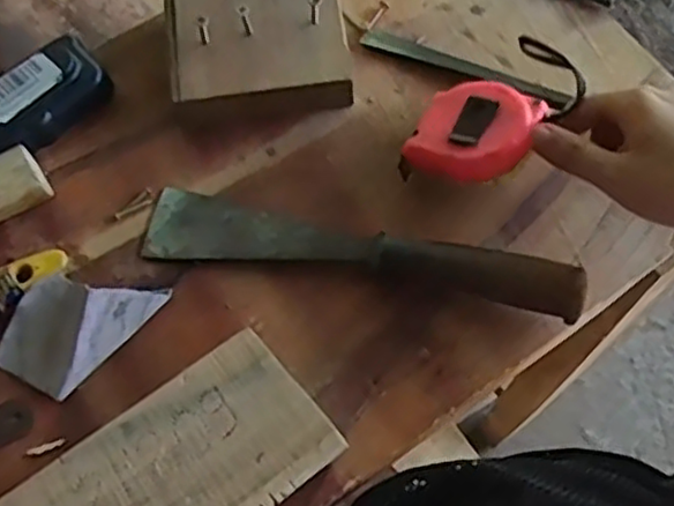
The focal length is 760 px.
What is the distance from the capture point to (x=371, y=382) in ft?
1.367

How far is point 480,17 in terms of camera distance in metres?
0.514

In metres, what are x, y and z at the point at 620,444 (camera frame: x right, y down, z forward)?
(0.481, 0.324, 1.278)

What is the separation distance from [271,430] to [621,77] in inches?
12.52

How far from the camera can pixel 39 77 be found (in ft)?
1.541

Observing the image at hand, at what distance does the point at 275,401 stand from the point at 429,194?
0.156 meters

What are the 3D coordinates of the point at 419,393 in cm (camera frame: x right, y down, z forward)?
(4.5, 7.6, 41.3)

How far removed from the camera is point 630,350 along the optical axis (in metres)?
1.334

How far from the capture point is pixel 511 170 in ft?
1.404

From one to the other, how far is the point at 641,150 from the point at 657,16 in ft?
4.575

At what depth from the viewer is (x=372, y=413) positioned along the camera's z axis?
411mm

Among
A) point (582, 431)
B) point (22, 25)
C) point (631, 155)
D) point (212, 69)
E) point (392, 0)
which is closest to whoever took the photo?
point (631, 155)

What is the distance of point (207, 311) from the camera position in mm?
437

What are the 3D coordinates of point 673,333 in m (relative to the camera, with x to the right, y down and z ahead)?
(0.601, 0.143, 1.341)

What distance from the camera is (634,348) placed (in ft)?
4.378

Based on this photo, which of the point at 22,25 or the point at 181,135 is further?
the point at 22,25

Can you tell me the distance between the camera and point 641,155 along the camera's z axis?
14.57 inches

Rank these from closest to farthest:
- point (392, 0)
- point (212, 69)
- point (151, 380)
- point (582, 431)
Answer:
1. point (151, 380)
2. point (212, 69)
3. point (392, 0)
4. point (582, 431)

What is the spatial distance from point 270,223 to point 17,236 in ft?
0.495

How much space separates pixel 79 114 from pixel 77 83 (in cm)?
2.2

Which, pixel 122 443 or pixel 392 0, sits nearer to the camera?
pixel 122 443

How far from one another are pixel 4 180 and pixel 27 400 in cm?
12.4

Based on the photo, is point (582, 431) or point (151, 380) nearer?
point (151, 380)
